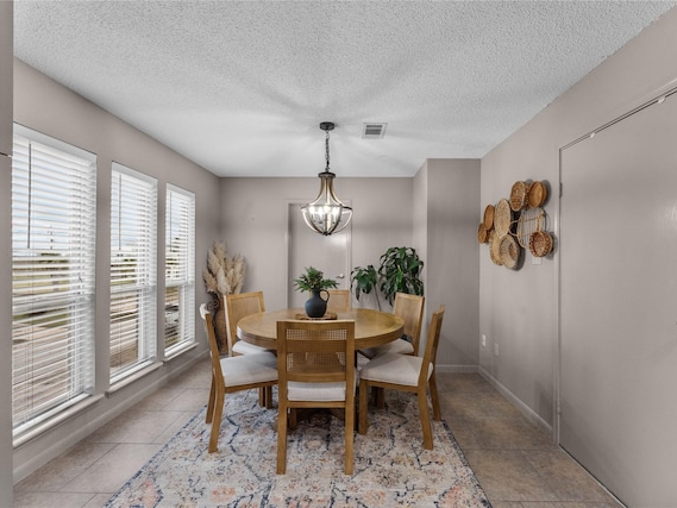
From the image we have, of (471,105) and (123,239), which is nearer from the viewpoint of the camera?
(471,105)

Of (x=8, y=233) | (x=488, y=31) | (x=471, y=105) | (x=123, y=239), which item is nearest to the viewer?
(x=8, y=233)

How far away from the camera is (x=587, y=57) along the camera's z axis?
6.30ft

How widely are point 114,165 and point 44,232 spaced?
0.87m

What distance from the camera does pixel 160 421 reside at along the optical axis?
9.09 ft

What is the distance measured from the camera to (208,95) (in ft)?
8.07

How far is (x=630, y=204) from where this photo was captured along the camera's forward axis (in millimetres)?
1750

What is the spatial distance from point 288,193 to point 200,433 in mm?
3240

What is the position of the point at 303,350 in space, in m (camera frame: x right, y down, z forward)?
(-0.20, 0.56, 2.05)

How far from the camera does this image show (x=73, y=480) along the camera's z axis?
2065mm

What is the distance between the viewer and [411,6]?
155 cm

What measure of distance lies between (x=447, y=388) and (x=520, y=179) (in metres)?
2.09

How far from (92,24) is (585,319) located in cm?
314

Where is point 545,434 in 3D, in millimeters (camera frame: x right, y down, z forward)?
(1518, 1324, 2499)

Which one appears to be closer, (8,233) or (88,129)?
(8,233)

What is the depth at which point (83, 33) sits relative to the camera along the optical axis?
1.82m

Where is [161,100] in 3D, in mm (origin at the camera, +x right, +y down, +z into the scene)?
(-1276, -1108, 2556)

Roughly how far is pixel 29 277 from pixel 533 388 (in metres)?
3.58

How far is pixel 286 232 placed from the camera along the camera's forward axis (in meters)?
4.95

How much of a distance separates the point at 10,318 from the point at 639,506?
9.19ft

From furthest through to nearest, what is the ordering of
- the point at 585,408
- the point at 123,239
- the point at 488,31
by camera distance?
the point at 123,239 > the point at 585,408 > the point at 488,31

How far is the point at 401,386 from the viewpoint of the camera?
240 centimetres

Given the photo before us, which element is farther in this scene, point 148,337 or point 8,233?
point 148,337
